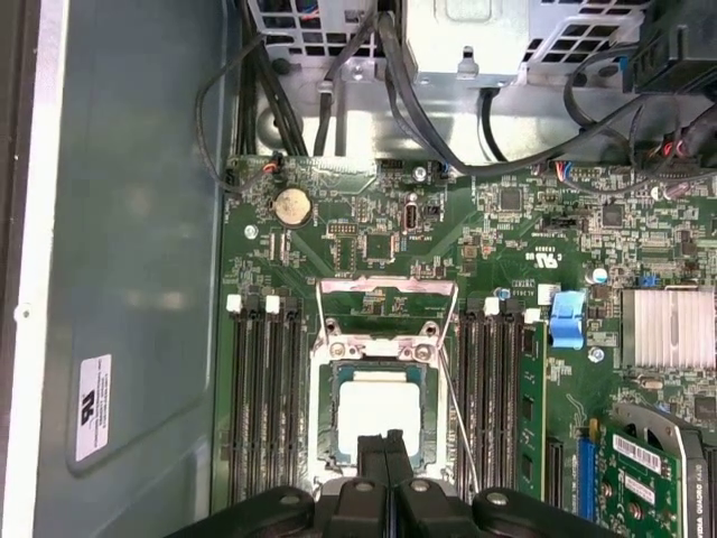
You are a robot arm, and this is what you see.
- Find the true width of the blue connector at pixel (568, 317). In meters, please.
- 0.018 meters
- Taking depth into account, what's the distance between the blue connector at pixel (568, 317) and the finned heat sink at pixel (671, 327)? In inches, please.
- 2.1 inches
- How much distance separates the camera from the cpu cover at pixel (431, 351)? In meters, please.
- 0.241 meters
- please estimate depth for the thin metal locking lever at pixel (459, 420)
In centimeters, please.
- 23.5 centimeters
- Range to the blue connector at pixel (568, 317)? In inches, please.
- 9.6 inches
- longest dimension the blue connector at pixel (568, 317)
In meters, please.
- 0.031 meters
